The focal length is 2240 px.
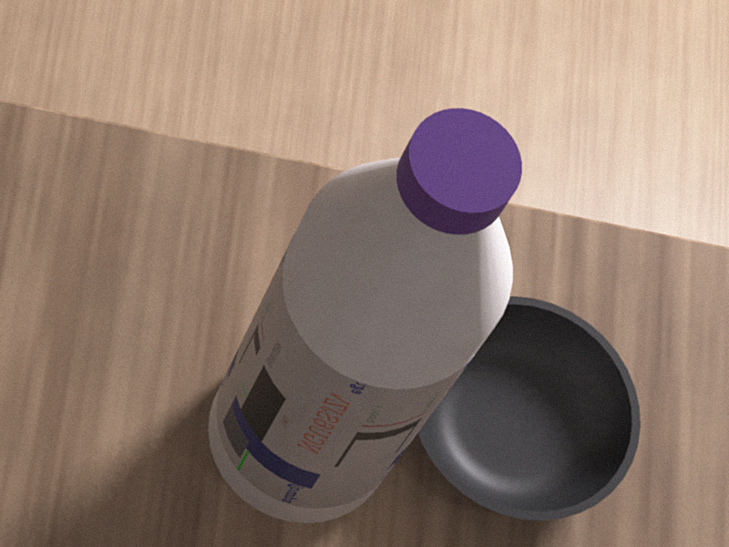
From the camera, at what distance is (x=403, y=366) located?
2.007 ft

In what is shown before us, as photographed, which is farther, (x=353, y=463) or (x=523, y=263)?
(x=523, y=263)

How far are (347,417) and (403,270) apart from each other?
74 mm

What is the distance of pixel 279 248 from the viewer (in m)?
0.771

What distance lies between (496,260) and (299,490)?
0.135 metres

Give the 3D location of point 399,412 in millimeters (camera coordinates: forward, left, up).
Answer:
(645, -10, -40)

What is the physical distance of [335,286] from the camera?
0.603 metres

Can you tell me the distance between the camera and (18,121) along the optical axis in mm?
767

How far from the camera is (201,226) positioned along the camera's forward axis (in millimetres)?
767

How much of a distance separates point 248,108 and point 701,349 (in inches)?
35.70

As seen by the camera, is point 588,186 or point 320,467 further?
point 588,186

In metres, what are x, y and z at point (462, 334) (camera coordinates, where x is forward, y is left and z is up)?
(0.609, -0.027, -0.016)

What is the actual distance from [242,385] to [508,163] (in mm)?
149

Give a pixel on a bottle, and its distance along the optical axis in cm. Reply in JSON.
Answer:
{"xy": [368, 320], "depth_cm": 60.2}

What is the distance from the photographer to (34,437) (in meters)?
0.721

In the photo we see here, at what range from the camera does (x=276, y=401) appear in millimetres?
663

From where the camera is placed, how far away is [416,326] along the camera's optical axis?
601 millimetres

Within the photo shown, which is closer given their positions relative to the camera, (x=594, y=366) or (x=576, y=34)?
(x=594, y=366)
